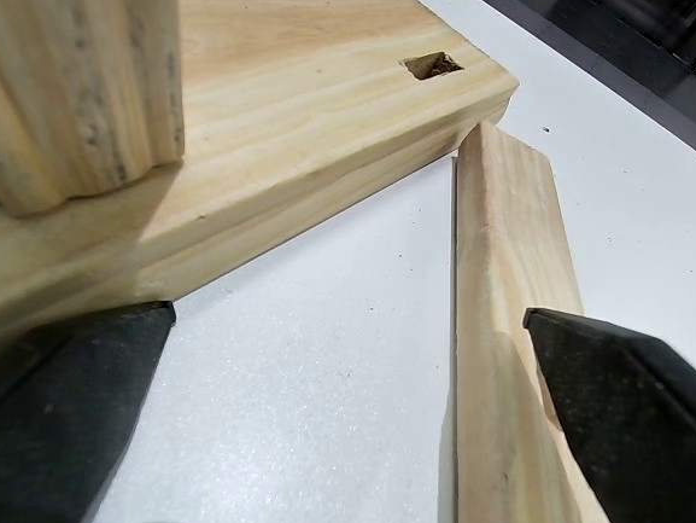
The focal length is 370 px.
How far is the spot at column 210, row 6 from me, looking through this camera?
Options: 297 millimeters | 649 millimeters | 1415 millimeters | 136 millimeters
Answer: 136 millimeters
depth of the spot at column 666, row 180
Options: 155 millimeters | 245 millimeters
Answer: 245 millimeters
How far from the camera would you say the spot at column 107, row 105 is?
Options: 67 millimeters | 122 millimeters
Answer: 67 millimeters
Of the spot at column 164, row 372 and the spot at column 481, row 254, which is a longer way from the camera?
Options: the spot at column 164, row 372 | the spot at column 481, row 254
Answer: the spot at column 481, row 254
From the camera, how far is the spot at column 660, row 291?
Options: 61 millimeters | 101 millimeters | 170 millimeters
Answer: 170 millimeters
camera to the spot at column 443, row 395 distance pls
Options: 180 millimeters | 64 millimeters | 107 millimeters
Answer: 107 millimeters
